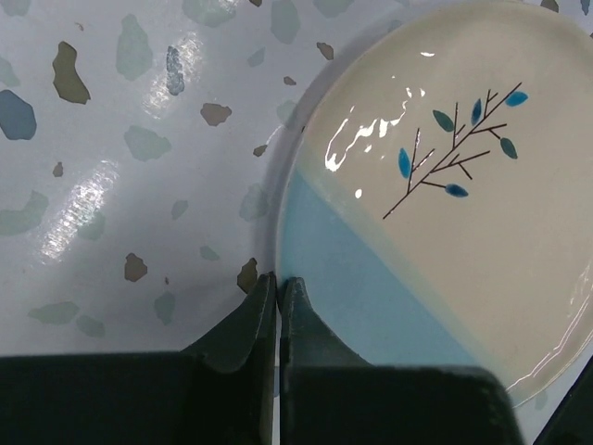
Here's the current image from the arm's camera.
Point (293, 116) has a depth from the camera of 14.6 centimetres.
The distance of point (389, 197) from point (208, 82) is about 8.8 centimetres.
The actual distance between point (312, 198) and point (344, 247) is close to 2.6 centimetres.
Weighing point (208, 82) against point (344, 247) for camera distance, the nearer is point (208, 82).
